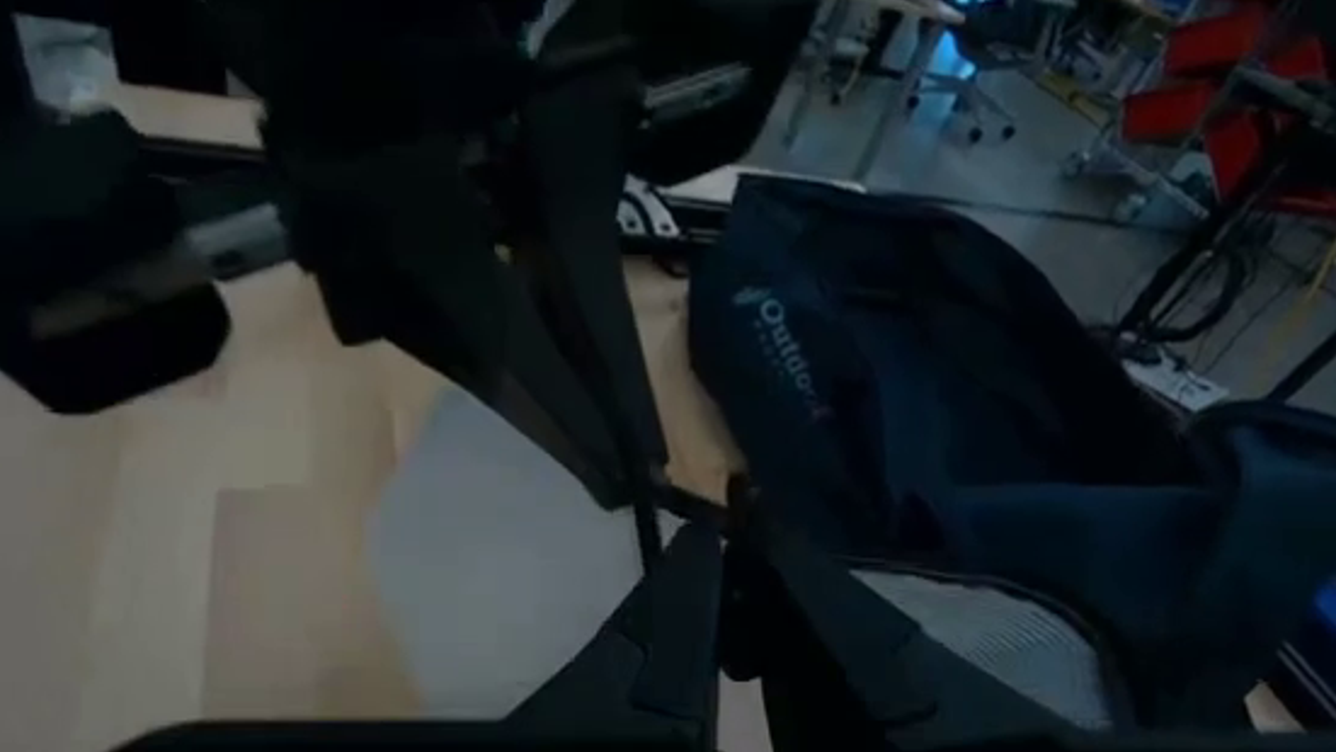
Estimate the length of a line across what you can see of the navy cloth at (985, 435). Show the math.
Physical span ≈ 38.9 cm
Edge pixels: (692, 280), (1309, 606)
Span in the image = √((1309 - 692)² + (606 - 280)²) = 698 px
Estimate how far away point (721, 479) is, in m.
0.487
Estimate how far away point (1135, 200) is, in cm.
388.6
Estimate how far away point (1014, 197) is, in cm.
359.0
